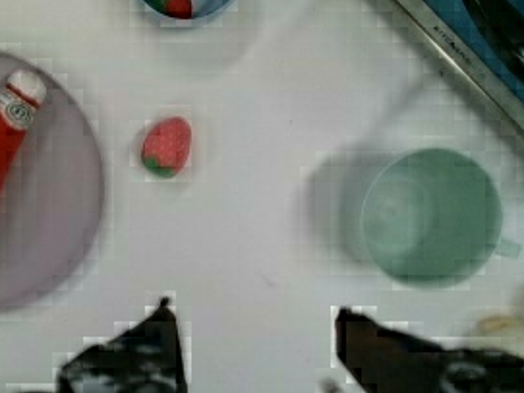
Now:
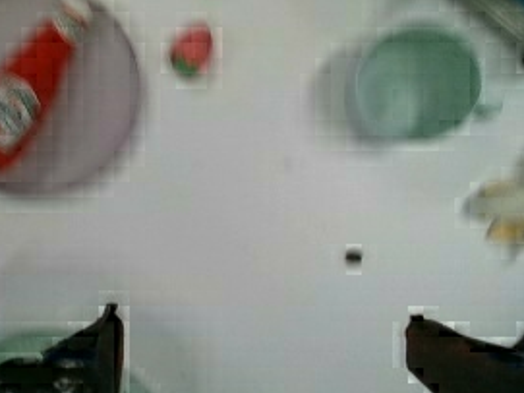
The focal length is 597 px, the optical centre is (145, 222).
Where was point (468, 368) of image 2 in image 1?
on the gripper
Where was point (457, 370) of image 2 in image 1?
on the gripper
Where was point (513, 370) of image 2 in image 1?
on the gripper
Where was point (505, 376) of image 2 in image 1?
on the gripper
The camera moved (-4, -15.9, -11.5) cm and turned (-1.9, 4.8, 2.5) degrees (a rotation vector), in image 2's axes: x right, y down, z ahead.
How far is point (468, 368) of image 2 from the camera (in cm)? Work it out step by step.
Same point in image 1: it moves with the camera, so can't triangulate
Depth by eye ≈ 14.0 cm
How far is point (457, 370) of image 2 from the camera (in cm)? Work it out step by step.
Same point in image 1: it moves with the camera, so can't triangulate
Depth by eye ≈ 14.7 cm
